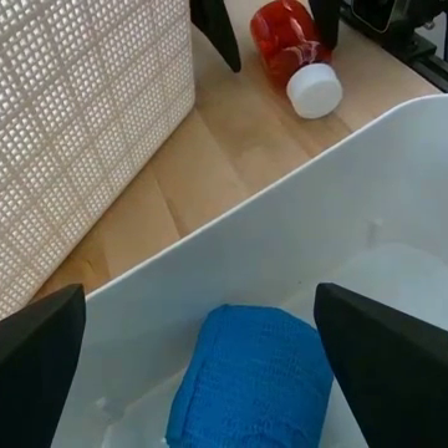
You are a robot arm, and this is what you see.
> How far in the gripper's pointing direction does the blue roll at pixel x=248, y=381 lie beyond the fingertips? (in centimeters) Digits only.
1.1
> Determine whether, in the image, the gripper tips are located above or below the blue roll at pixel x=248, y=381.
above
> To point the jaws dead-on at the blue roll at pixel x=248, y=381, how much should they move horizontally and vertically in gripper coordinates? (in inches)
0.7 right; 1.5 down
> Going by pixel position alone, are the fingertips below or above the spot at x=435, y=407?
above
